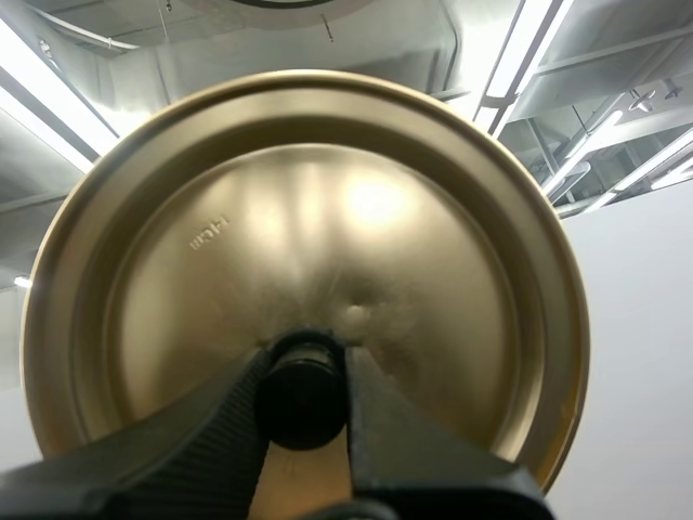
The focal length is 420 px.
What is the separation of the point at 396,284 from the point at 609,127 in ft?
11.48

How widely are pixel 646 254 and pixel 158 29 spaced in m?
2.13

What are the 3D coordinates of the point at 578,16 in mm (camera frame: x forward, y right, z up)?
(1870, 1008, 1088)

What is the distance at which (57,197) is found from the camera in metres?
2.03

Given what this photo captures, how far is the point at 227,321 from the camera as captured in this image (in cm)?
14.9

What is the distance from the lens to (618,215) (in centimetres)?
54.8

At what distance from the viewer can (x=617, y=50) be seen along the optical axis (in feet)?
7.07

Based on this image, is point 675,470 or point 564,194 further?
point 564,194

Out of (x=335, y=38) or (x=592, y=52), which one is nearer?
(x=335, y=38)

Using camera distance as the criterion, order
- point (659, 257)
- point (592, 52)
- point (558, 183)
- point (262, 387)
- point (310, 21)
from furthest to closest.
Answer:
1. point (558, 183)
2. point (592, 52)
3. point (310, 21)
4. point (659, 257)
5. point (262, 387)

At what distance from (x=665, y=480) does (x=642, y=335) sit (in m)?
0.15

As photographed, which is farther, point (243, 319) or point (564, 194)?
point (564, 194)

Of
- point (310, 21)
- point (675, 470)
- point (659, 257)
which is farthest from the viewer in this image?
point (310, 21)

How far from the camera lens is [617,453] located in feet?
1.46

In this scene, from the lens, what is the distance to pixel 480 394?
0.15m

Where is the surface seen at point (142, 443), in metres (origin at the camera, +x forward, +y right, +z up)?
(0.067, -0.034, -0.030)

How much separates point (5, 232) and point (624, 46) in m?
3.33

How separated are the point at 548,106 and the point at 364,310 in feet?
9.03

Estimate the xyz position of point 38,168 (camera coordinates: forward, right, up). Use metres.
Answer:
(1.843, -1.397, 0.401)

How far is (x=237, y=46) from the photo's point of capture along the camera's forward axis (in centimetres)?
189.0

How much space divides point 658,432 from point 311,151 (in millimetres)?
509

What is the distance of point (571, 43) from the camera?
2023 mm

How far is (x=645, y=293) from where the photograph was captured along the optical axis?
0.51m
